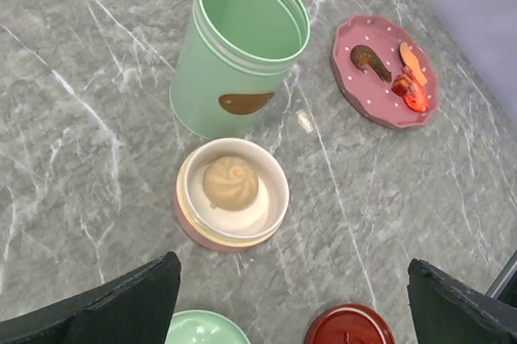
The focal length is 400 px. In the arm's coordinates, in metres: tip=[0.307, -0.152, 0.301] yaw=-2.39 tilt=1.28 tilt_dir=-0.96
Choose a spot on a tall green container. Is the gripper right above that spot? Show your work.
Tall green container: pixel (246, 35)
Spot straight below the gripper: (179, 329)
Offset right in the picture: about 0.020 m
Offset up in the picture: about 0.303 m
Picture right, in the arm's axes = (cos(yaw), sin(yaw)) = (cos(-2.39), sin(-2.39)) = (-0.731, -0.683)
Picture up, in the arm's axes = (-sin(yaw), cos(yaw)) = (0.683, -0.731)
Move = offset right * picture right + offset up * picture up = 0.020 * (-0.731, -0.683) + 0.303 * (0.683, -0.731) = (0.192, -0.235) m
Target = tip + move = (0.307, -0.152) + (0.192, -0.235) = (0.499, -0.387) m
Distance to move = sqrt(0.192^2 + (-0.235)^2) = 0.303 m
Lined up (within 0.02 m)? 0.303 >= 0.02, so no
